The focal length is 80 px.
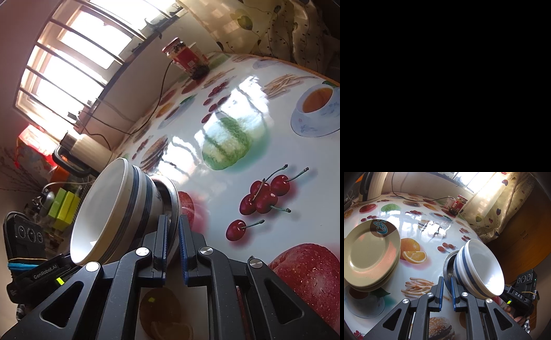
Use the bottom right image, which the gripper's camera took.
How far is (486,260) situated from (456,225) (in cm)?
26.3

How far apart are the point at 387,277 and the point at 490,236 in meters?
0.729

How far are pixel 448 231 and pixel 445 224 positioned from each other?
0.048 m

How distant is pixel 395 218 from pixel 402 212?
48 mm

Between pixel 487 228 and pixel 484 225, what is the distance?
5.5 cm

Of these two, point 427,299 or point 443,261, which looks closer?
point 427,299

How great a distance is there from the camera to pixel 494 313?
0.046 m

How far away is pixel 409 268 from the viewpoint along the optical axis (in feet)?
0.470

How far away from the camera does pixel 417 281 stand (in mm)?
139

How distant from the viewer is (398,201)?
25.7cm

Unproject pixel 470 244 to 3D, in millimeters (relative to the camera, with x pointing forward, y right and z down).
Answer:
(140, 44, -26)

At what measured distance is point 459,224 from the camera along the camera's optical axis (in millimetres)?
390

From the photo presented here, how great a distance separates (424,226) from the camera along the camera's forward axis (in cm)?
23.9

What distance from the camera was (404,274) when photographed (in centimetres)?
13.2

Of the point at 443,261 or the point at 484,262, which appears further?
the point at 443,261

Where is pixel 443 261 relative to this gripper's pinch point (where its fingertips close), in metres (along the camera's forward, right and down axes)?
(0.067, -0.009, -0.027)

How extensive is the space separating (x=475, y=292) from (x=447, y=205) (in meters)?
0.550

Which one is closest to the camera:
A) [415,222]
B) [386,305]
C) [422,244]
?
[386,305]

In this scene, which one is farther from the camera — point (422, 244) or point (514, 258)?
point (514, 258)

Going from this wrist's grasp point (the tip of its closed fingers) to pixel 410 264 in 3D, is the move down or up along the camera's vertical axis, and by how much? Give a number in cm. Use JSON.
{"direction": "up", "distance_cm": 2.4}

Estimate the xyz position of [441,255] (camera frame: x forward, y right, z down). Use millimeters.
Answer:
(206, -13, -9)

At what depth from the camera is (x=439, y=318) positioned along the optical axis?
0.116m

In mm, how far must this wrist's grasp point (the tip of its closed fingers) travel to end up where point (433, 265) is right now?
58

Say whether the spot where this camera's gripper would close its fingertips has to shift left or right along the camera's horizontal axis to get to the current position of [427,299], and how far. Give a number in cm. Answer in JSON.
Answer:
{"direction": "left", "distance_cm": 1.9}

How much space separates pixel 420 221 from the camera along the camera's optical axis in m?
0.242

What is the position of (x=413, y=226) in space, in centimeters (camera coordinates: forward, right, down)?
(21.0, -10.2, -9.6)

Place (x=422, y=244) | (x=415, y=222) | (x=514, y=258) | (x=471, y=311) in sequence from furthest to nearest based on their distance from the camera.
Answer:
(x=514, y=258) → (x=415, y=222) → (x=422, y=244) → (x=471, y=311)
